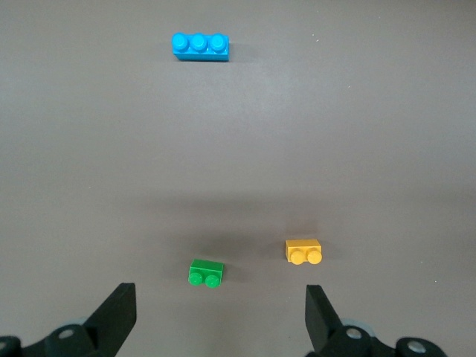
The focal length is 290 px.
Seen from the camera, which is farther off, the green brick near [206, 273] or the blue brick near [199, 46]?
green brick
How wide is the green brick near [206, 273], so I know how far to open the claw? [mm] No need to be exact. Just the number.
46
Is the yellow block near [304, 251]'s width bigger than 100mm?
nope
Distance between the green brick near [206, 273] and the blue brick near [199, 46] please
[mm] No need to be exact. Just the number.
404
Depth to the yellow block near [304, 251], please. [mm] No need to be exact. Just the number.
539
